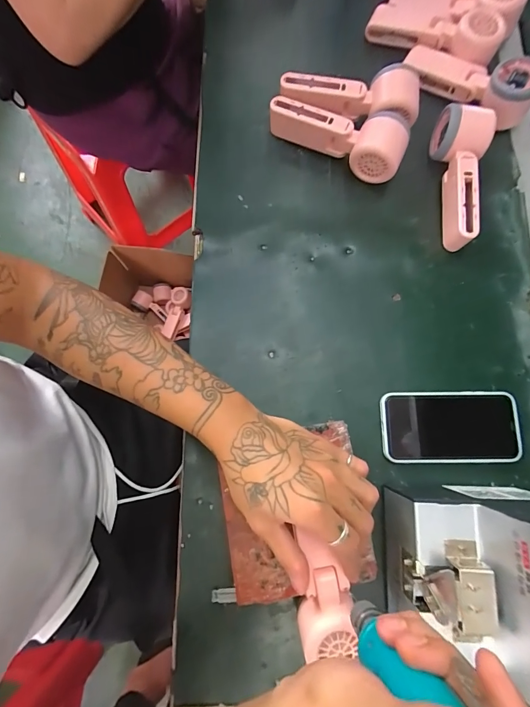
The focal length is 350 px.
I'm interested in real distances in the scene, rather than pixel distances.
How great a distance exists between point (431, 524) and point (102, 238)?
1.29 metres

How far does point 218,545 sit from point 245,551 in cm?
5.0

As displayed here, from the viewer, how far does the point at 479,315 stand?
41.4cm

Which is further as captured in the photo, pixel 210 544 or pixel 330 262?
pixel 330 262

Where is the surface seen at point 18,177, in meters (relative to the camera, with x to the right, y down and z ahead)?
(-0.861, -0.615, 1.233)

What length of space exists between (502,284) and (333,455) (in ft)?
1.00

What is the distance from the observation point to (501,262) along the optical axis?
1.401 ft

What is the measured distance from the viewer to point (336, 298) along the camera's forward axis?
42.5cm

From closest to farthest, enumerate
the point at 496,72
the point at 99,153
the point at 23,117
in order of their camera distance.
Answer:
the point at 496,72
the point at 99,153
the point at 23,117

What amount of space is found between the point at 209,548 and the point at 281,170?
0.45m

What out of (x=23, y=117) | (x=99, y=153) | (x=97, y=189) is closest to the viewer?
(x=99, y=153)

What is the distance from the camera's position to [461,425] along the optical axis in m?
0.38

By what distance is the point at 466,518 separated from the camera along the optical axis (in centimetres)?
29.5

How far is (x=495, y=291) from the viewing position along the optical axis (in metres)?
0.42

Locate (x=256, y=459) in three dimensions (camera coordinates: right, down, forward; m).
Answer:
(-0.007, 0.087, 0.290)

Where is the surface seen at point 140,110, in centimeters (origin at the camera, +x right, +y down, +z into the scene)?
(-21.7, -42.3, 61.3)

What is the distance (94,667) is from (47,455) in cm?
98.9

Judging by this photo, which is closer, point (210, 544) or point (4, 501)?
point (4, 501)

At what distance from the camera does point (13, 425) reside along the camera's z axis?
0.33 m

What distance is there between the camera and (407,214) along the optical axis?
17.49 inches

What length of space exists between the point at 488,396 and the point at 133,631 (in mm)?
549

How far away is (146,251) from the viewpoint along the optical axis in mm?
950

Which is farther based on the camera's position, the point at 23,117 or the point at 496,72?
the point at 23,117
